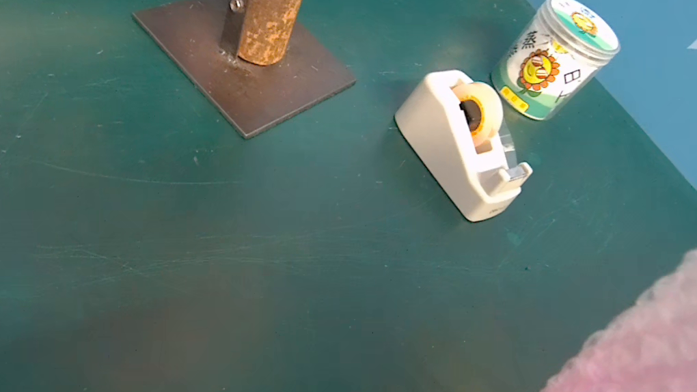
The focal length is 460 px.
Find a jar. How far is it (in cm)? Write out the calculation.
Pixel: (566, 44)
Opposite edges: (524, 30), (581, 87)
Apparent size = sqrt((581 - 524)^2 + (87 - 30)^2) = 81 px
Actual size: about 7.1 cm
Distance from the camera = focal length * actual size / apparent size = 460 * 7.1 / 81 = 40.3 cm
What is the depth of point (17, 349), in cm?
21.3
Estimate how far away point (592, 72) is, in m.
0.421
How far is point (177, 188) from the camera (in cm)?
28.5
